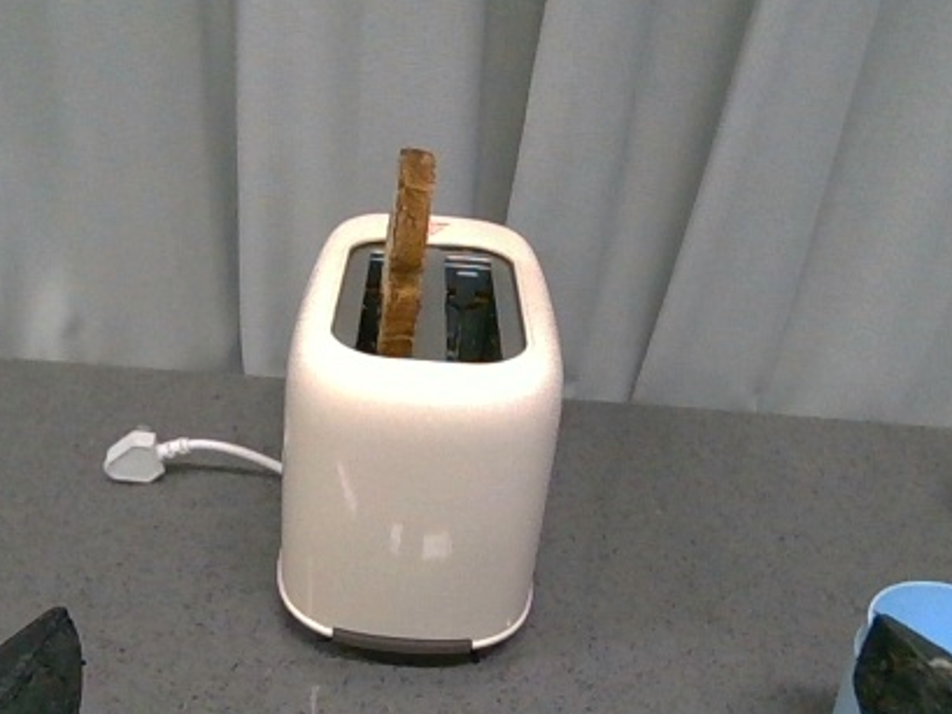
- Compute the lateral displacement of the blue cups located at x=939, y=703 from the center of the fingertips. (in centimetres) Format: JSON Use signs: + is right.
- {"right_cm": 4.2}
